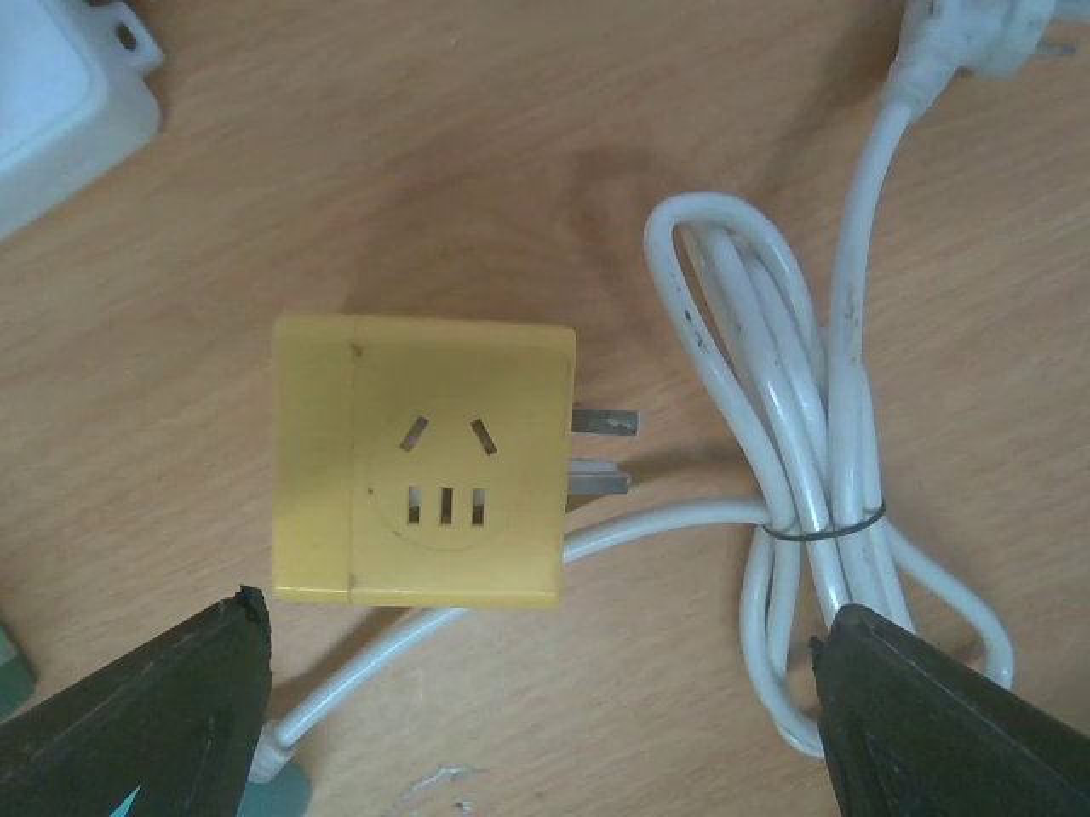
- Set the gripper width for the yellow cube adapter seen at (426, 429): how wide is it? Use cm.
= 5.6
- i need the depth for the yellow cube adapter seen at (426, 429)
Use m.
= 0.130
